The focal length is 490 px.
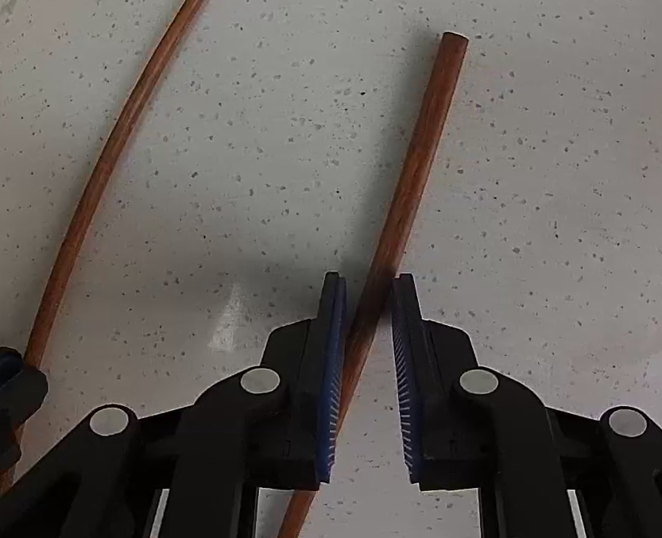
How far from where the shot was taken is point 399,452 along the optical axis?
0.457ft

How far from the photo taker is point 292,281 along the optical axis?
13.5cm

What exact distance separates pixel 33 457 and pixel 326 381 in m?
0.14

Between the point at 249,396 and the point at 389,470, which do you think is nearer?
the point at 249,396

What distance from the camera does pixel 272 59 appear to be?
129mm

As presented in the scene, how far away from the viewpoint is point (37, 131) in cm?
13.4

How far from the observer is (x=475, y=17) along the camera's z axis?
0.12 m

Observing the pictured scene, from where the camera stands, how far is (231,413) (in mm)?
73

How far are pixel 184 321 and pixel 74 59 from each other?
0.295 feet

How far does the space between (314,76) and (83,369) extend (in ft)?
0.38

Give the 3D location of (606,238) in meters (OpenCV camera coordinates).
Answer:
(0.082, -0.006, 0.130)

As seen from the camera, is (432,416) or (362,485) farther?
(362,485)

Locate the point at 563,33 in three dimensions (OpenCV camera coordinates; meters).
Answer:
(0.071, -0.069, 0.124)

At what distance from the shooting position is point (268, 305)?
0.446ft

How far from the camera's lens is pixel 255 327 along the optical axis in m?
0.14

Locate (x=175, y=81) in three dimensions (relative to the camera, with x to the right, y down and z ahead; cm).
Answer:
(-4.7, -5.3, 13.1)

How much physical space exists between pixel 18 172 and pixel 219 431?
0.12 meters

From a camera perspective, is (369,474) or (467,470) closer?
(467,470)

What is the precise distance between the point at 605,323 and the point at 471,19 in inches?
3.97

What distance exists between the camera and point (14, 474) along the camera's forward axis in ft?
0.49
